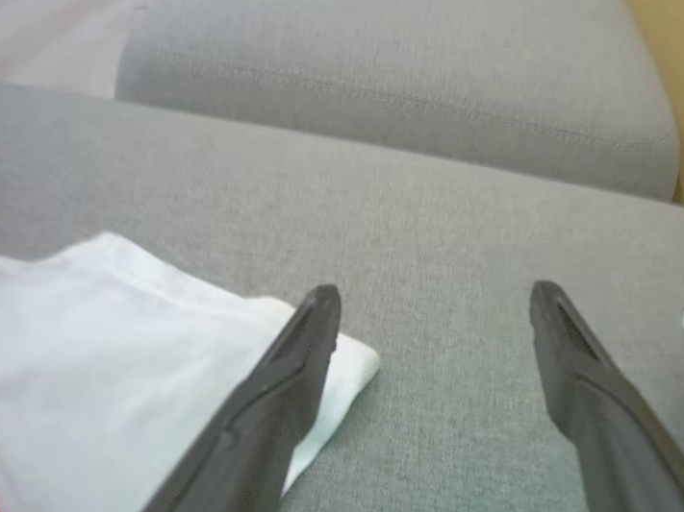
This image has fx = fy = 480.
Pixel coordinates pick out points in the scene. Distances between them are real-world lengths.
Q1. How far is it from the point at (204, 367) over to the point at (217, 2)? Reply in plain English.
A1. approx 42 centimetres

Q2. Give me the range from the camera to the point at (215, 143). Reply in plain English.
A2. Approximately 30 centimetres.

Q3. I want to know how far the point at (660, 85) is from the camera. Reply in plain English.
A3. 45 centimetres, roughly.

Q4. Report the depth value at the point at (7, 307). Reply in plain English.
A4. Roughly 18 centimetres.

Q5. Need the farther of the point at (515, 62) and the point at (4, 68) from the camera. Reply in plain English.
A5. The point at (4, 68), it's more distant.

